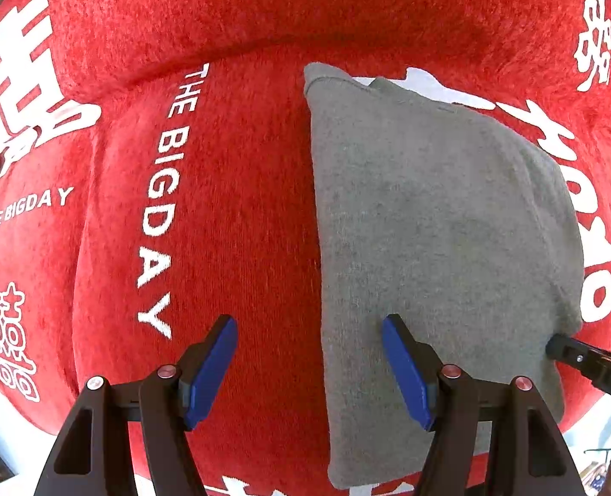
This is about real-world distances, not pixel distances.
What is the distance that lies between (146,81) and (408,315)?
0.339m

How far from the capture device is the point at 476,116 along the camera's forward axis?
0.151 m

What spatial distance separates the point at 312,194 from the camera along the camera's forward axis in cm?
17.3

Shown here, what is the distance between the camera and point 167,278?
167 millimetres

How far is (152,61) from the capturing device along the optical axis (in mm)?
180

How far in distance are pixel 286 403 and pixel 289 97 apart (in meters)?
0.234

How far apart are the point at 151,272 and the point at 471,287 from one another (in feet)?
0.682

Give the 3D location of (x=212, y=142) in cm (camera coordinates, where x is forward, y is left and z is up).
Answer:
(19.1, 7.6, 8.6)

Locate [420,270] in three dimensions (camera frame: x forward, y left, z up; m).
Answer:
(0.118, -0.056, -0.011)

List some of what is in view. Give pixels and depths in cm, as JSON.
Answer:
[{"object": "red blanket", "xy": [238, 197], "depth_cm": 17.7}, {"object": "grey knit garment", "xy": [440, 231], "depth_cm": 12.2}]

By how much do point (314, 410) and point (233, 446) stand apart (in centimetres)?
6.9

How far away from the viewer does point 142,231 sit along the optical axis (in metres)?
0.178

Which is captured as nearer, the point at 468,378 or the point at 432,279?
the point at 468,378

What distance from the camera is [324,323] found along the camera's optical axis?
12.3cm

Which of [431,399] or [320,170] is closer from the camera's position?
[431,399]

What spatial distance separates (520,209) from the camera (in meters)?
0.125

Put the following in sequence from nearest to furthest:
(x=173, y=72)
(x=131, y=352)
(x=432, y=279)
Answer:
(x=432, y=279) < (x=131, y=352) < (x=173, y=72)

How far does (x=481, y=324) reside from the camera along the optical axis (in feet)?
0.359
